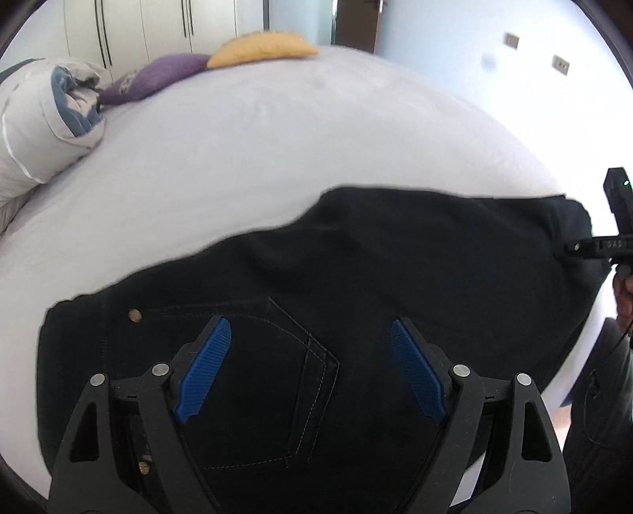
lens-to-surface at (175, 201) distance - 27.9cm
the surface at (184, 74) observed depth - 64.9cm
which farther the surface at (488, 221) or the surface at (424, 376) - The surface at (488, 221)
